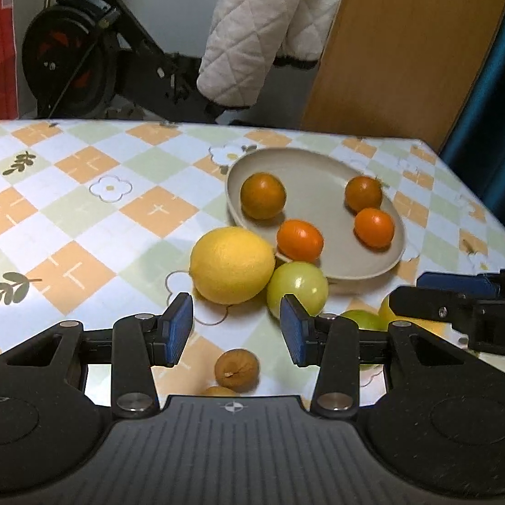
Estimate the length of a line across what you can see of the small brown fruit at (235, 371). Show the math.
True size ~ 2.9 cm
Edge pixels: (213, 371), (260, 371)
Size in the image = 260 - 213 = 47 px
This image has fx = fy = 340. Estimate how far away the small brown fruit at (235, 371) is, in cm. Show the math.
Distance = focal length * true size / size in the image = 340 * 2.9 / 47 = 21.0 cm
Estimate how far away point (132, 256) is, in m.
0.274
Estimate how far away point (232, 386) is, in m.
0.198
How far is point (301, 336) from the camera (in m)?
0.108
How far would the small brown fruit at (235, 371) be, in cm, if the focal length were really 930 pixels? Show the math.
Distance = focal length * true size / size in the image = 930 * 2.9 / 47 = 57.4 cm
